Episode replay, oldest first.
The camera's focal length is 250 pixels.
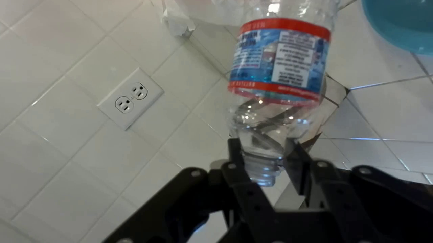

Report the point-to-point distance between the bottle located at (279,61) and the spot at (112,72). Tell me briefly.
About 42.2 cm, straight-line.
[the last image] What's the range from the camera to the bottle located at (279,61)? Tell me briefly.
Roughly 13.4 cm from the viewpoint.
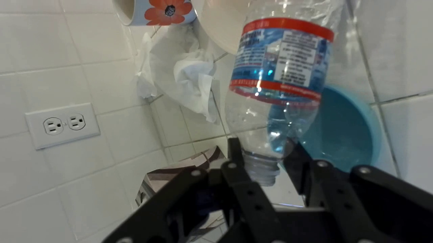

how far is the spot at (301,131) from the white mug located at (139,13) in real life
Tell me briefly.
Around 26.4 cm.
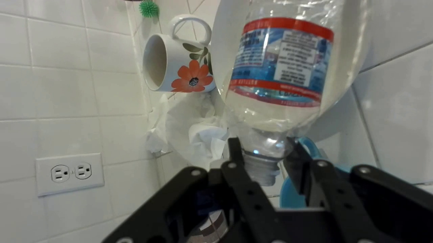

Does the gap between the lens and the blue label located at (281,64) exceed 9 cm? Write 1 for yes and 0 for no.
1
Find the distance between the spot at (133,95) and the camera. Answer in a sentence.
It's about 61.1 cm away.
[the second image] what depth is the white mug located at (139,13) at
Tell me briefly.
Approximately 31.2 cm.
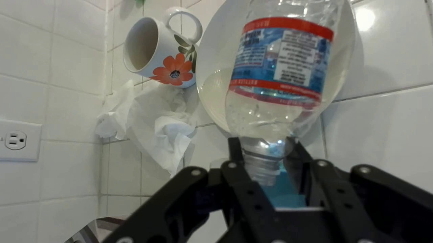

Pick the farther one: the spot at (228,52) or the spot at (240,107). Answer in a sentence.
The spot at (228,52) is further.
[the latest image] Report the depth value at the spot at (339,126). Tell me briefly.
27.5 cm.
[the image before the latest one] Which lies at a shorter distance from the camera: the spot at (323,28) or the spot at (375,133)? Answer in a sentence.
The closer one is the spot at (323,28).
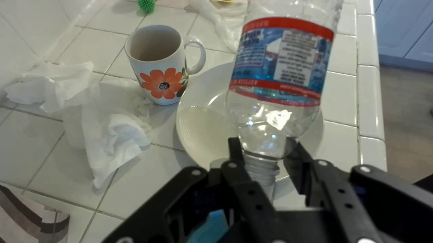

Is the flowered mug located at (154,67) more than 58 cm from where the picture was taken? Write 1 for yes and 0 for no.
0
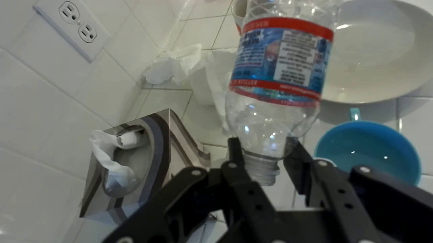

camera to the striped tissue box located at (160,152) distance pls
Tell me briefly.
About 26.9 cm from the camera.
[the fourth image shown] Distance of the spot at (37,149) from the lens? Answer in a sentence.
Its depth is about 45.0 cm.
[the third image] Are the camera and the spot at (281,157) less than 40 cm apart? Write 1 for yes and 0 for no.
1
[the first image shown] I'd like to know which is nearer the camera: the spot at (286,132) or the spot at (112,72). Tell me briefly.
Looks like the spot at (286,132).
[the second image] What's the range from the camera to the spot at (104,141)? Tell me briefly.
51.2 cm from the camera.
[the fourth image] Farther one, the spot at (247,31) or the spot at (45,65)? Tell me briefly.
Farther: the spot at (45,65)
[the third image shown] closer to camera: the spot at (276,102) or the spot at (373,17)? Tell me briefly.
The spot at (276,102).
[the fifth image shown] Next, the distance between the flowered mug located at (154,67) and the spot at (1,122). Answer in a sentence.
I get 28.9 cm.
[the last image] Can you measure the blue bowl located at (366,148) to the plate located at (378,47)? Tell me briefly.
18.7 cm or so.
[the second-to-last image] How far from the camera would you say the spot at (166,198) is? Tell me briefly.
Around 10.0 cm.
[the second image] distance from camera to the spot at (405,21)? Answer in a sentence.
I'd say 18.2 cm.
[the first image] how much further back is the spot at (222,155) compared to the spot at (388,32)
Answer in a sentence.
The spot at (222,155) is farther by 34.8 cm.
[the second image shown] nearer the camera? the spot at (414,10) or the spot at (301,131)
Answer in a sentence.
The spot at (301,131) sits closer.
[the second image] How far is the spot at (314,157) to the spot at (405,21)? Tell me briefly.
Best guess: 14.2 cm.
